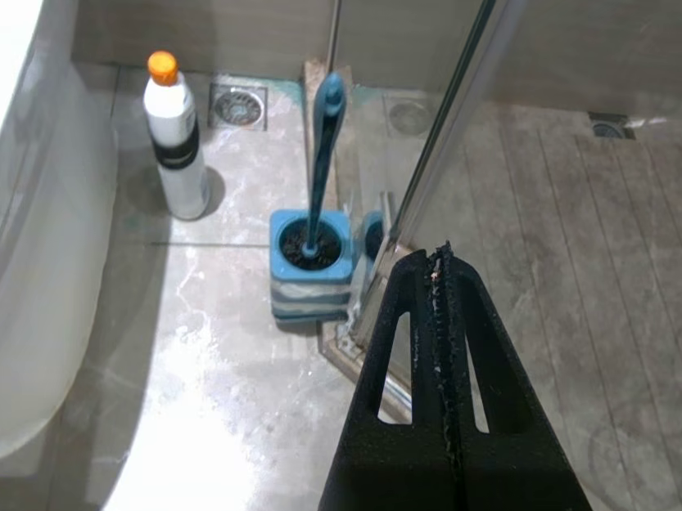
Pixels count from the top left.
What's the depth to the cleaner bottle seen at (169, 103)?
[a] 639 mm [b] 371 mm
[a] 639 mm
How wide do my fingers need to spread to hold the cleaner bottle seen at (169, 103)?
[a] 42 mm [b] 61 mm
[b] 61 mm
Work out how far the orange cap seen at (161, 60) is from the camera's viewpoint.
[a] 1043 mm [b] 359 mm [c] 210 mm [d] 611 mm
[d] 611 mm
